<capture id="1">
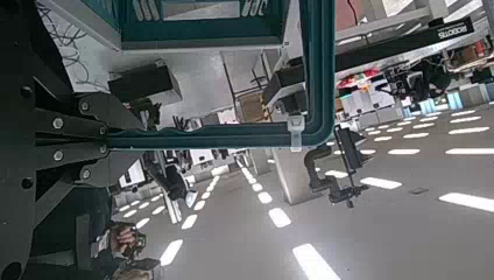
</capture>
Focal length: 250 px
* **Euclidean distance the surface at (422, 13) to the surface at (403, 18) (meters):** 0.10
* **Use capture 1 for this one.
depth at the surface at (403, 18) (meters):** 1.46
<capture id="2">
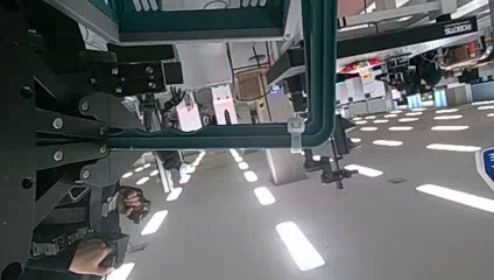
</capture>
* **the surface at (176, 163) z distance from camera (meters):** 2.43
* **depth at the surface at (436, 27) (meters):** 1.45
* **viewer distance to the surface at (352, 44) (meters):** 1.42
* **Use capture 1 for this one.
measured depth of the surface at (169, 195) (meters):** 2.36
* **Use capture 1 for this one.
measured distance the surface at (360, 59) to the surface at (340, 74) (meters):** 0.13
